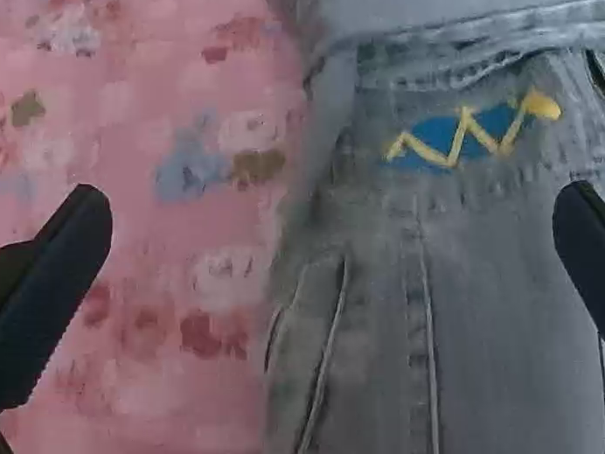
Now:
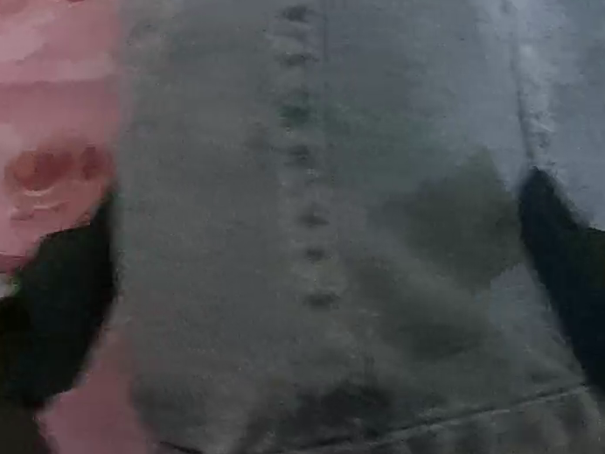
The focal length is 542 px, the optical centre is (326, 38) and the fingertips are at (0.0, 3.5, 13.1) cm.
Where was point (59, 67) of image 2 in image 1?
[198, 432]
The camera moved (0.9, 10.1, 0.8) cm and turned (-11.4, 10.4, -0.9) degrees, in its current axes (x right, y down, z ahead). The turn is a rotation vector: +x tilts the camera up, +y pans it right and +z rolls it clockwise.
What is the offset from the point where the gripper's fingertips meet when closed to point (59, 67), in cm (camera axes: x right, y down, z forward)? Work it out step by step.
Match in image 1: (198, 432)
Lens distortion: too large to triangulate
Depth ≈ 16.3 cm
Right of the camera ≈ -8.8 cm
Down from the camera ≈ 1.0 cm
Offset = (right, down, depth) - fingertips = (-8.8, 1.0, 16.3) - (0.0, 3.5, 13.1) = (-8.8, -2.5, 3.2) cm
If I closed now, would that point be between the fingertips? no
